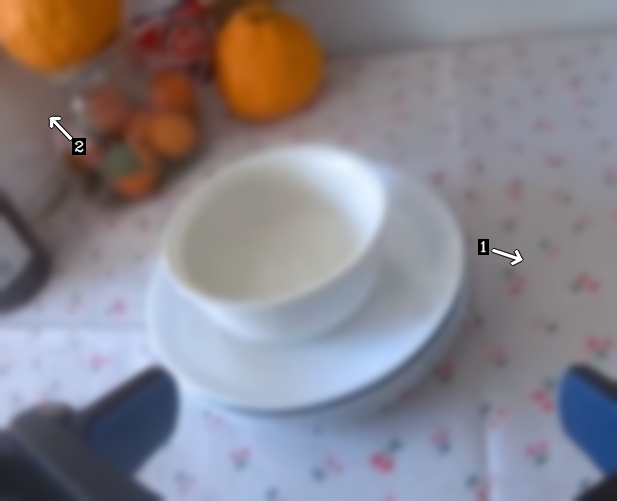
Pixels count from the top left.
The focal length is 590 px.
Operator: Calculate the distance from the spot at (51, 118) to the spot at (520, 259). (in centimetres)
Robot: 35.9 cm
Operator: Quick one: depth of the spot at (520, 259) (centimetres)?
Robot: 33.9 cm
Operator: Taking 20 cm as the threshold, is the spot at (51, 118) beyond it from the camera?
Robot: yes
